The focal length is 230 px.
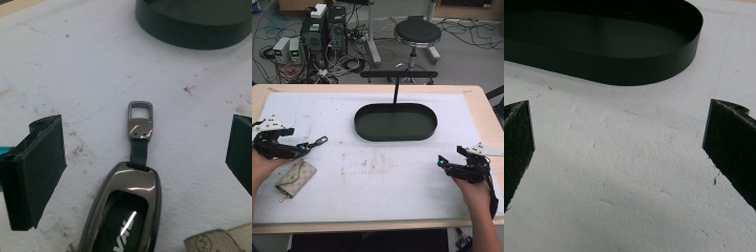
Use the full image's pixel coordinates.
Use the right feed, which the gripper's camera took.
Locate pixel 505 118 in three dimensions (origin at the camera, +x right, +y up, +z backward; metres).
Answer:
(-0.048, 0.003, -0.083)

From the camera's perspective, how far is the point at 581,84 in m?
0.217

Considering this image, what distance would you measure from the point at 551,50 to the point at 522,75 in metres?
0.047

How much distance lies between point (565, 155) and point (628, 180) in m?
0.049

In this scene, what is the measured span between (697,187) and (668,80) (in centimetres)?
10.9

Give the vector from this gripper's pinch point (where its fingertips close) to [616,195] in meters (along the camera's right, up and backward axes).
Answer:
(-0.003, -0.037, -0.031)

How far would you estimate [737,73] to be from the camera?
230mm

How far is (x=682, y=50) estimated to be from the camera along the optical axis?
20.6 centimetres

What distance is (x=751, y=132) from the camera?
0.085 metres

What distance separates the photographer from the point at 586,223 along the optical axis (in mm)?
131

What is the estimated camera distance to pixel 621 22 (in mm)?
300

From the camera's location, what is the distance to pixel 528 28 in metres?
0.293

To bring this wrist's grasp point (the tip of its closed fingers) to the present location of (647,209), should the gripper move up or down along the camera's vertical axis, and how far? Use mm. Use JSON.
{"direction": "down", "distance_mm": 43}

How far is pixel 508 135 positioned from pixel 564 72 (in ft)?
0.510

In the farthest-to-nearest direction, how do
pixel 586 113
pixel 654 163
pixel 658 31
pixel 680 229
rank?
1. pixel 658 31
2. pixel 586 113
3. pixel 654 163
4. pixel 680 229

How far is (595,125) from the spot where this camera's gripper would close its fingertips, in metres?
0.073

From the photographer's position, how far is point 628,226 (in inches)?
5.16

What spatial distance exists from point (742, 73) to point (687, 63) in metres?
0.052

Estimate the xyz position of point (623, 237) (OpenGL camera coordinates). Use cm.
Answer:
(-0.4, -6.2, -12.7)

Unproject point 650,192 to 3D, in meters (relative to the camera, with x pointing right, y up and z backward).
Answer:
(0.012, -0.042, -0.146)

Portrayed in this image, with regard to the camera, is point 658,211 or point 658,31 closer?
point 658,211

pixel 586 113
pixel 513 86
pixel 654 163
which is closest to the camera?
pixel 654 163

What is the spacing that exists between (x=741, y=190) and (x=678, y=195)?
5.9 cm

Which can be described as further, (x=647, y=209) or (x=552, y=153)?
(x=552, y=153)

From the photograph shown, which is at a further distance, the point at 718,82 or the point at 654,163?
the point at 718,82

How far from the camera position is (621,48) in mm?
259

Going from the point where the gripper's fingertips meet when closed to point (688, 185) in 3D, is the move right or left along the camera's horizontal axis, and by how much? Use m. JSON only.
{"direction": "right", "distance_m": 0.042}
